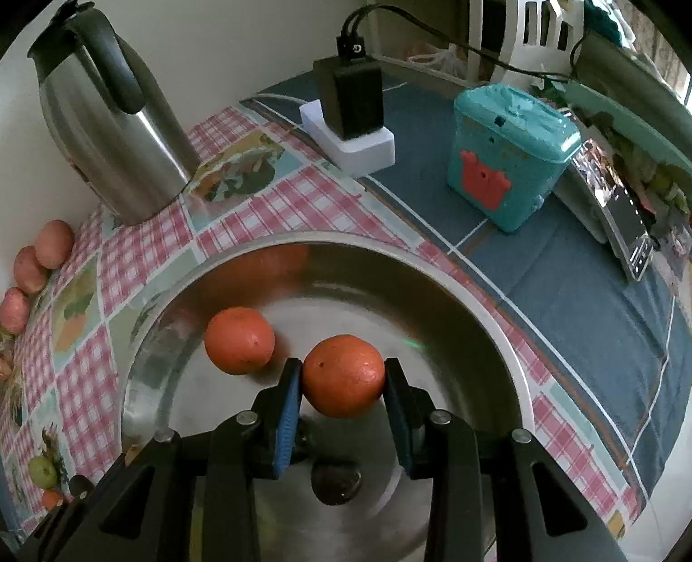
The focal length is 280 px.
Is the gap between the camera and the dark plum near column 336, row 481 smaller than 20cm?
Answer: yes
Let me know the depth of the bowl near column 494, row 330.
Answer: 11.6cm
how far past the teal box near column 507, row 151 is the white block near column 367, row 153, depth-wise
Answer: 7.6cm
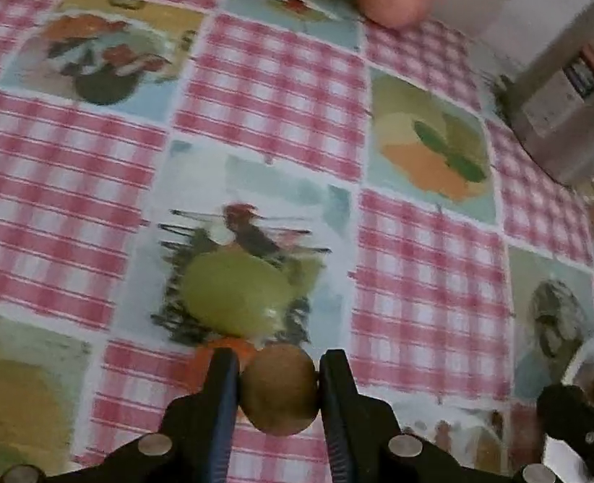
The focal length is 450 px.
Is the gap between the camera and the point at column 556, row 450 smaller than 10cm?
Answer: no
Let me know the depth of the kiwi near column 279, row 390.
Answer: 10.9cm
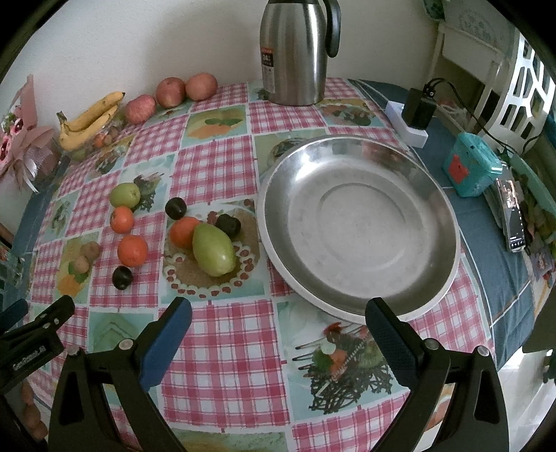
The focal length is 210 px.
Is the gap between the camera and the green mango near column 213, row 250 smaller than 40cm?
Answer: yes
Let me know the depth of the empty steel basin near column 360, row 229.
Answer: 22.6cm
